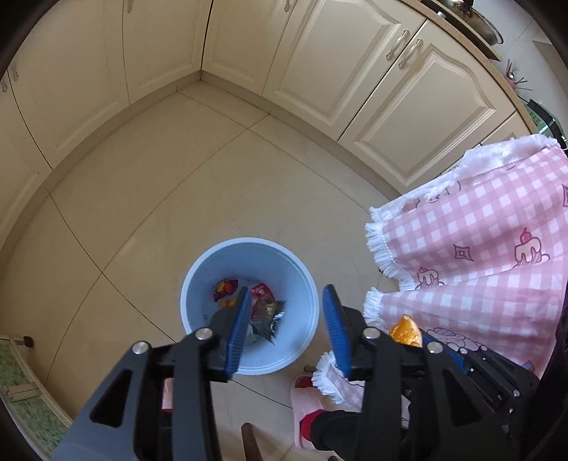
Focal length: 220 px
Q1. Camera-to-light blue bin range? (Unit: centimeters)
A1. ~41.6 cm.

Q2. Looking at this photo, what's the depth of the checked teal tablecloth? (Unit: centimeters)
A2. This image doesn't seem to have a checked teal tablecloth in it.

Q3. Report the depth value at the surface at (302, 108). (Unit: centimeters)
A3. ~79.7 cm.

